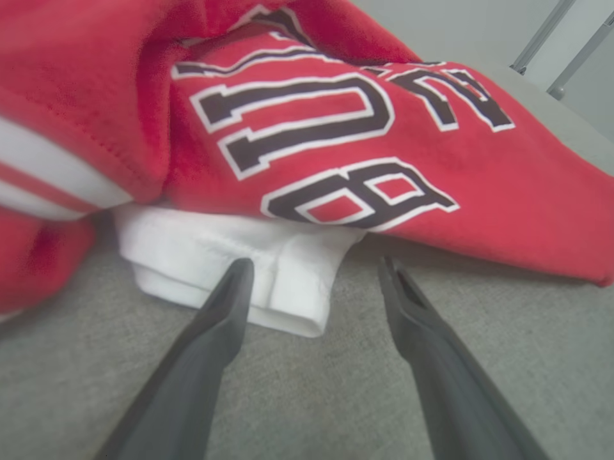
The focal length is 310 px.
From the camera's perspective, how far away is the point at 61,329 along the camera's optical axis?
0.305 ft

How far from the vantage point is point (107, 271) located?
10.6 cm

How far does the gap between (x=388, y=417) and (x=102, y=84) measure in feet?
0.418

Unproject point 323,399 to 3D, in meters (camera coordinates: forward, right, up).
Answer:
(0.105, 0.005, -0.056)

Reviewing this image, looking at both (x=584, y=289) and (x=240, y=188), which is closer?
(x=240, y=188)

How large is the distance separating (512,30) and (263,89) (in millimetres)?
1009

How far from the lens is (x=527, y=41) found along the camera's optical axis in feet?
2.719

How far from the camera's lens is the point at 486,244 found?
0.406ft

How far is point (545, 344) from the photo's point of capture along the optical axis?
0.149 meters

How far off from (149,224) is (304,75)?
0.065 metres

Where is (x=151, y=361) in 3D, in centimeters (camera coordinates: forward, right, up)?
(9.5, -4.6, -3.9)

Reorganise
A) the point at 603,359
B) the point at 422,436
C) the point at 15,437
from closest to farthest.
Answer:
the point at 15,437, the point at 422,436, the point at 603,359

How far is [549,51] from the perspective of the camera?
868 millimetres

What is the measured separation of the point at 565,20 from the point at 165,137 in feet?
3.908

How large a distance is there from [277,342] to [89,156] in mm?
77

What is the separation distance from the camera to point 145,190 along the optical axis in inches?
3.32

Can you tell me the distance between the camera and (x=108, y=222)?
113mm

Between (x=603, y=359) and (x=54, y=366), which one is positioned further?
(x=603, y=359)

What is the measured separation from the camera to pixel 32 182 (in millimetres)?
67

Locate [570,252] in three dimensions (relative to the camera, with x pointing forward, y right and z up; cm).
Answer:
(16.1, 14.0, -1.2)

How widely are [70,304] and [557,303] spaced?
0.220 meters

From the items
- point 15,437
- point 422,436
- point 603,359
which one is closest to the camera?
point 15,437

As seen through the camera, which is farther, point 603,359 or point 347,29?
point 603,359
